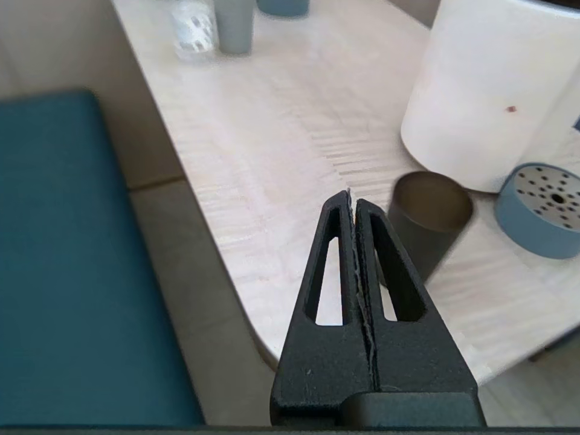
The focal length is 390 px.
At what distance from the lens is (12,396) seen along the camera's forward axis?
0.62 meters

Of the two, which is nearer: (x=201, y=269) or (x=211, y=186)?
(x=211, y=186)

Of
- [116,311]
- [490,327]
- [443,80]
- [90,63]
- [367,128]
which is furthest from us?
[90,63]

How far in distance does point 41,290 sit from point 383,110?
2.315 ft

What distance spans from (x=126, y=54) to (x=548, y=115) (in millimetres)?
1235

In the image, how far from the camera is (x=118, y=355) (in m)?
0.67

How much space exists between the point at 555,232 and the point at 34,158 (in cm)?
110.9

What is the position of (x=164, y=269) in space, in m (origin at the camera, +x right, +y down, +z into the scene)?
(-0.438, 0.183, 1.389)

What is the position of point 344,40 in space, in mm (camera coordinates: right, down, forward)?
(119, -387, 844)

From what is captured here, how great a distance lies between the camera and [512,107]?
0.41 meters

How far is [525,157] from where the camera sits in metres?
0.47

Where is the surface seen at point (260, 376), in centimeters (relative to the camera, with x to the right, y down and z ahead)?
(-8.7, 47.1, 115.3)

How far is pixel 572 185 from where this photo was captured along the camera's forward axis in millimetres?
476

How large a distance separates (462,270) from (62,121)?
1114mm

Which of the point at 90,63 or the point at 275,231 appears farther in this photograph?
the point at 90,63

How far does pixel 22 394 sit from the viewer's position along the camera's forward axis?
62.1 cm

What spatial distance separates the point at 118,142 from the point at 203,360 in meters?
0.85

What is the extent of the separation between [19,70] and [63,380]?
0.98 meters

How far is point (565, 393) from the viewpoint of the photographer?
115.8 cm

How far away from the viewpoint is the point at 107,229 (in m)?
0.86

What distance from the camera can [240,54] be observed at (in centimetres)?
75.8

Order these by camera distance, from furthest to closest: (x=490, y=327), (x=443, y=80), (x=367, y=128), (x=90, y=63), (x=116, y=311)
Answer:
(x=90, y=63), (x=116, y=311), (x=367, y=128), (x=443, y=80), (x=490, y=327)

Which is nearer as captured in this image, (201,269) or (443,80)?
(443,80)
